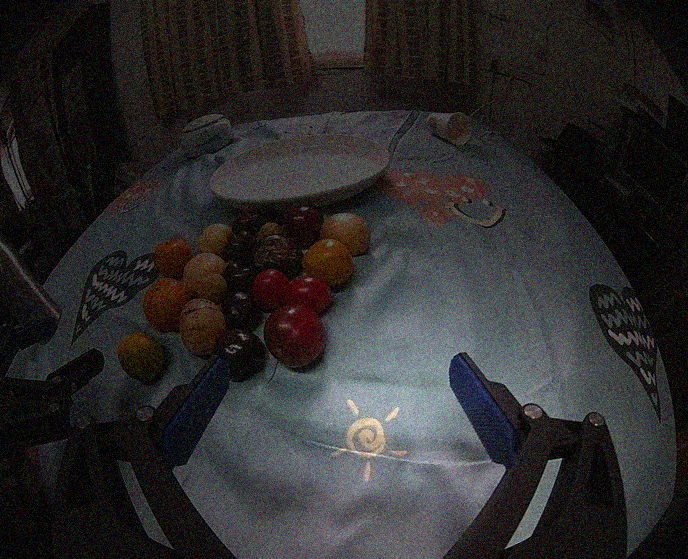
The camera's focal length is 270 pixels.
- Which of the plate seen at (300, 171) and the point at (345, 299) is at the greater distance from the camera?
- The plate seen at (300, 171).
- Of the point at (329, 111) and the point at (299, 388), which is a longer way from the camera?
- The point at (329, 111).
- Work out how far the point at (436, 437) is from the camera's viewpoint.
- 5.1 inches.
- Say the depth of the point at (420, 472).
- 4.6 inches.
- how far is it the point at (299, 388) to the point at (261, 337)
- 2.1 inches.
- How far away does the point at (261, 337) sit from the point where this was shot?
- 7.5 inches.
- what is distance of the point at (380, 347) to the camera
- 7.0 inches.
